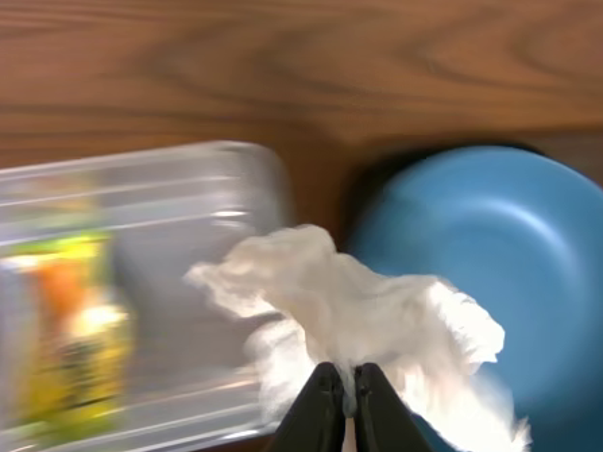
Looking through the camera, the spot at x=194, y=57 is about 13.2 in away.
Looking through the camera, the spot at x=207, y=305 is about 11.7 in away.
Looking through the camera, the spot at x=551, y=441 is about 10.0 in away.
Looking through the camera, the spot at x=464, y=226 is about 11.9 in away.
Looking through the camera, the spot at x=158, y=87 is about 13.0 in away.
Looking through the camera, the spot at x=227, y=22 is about 13.4 in away.
